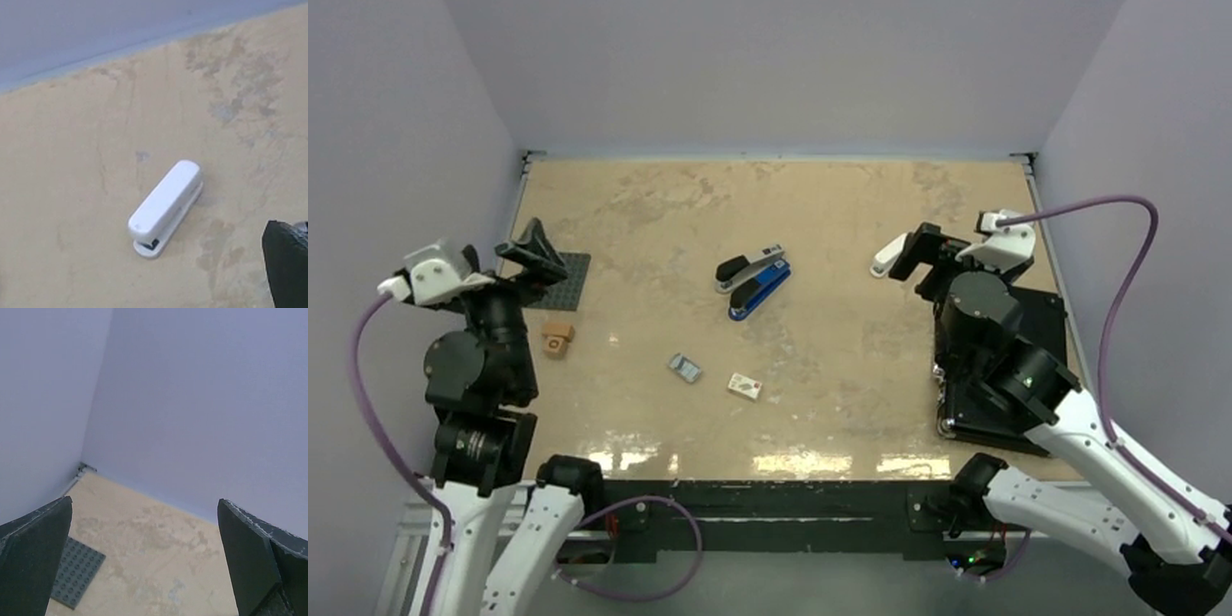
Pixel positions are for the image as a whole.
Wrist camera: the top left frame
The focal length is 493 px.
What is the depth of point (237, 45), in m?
0.646
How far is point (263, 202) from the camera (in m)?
0.509
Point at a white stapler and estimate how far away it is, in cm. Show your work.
Position in the image: (166, 207)
Endpoints: (135, 250), (194, 162)
Apparent span = √((194 - 135)² + (250 - 162)²) = 106 px
Physical span ≈ 10.9 cm
Distance = focal length × physical span / apparent span = 493 × 10.9 / 106 = 50.7 cm
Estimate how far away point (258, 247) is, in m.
0.482
